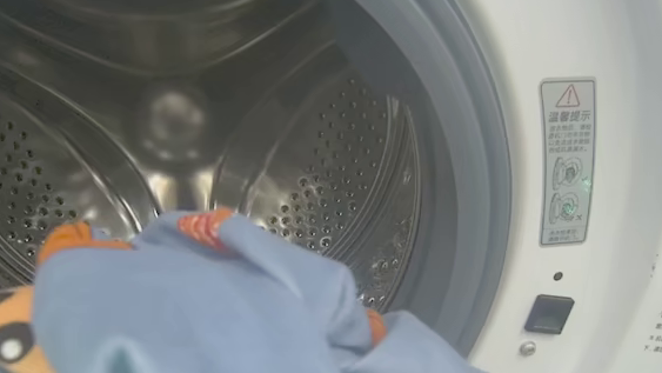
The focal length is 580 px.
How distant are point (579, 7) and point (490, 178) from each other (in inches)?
2.92

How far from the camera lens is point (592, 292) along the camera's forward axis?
0.980 ft

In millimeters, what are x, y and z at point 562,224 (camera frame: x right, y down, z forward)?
(108, 18, 281)

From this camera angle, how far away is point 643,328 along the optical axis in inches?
11.64

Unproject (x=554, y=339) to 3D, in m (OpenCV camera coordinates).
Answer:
(0.116, 0.081, 0.307)

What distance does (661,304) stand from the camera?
0.29 meters

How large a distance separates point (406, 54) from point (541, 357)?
0.18m

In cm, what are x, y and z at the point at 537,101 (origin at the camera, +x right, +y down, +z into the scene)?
(8.6, -3.4, 25.4)

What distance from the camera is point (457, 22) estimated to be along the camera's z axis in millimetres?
231

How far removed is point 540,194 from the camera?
272 millimetres

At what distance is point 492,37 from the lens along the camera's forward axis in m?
0.24

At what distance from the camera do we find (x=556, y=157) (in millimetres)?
267

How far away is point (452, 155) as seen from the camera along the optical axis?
252 millimetres

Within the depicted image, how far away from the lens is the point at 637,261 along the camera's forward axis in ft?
0.94
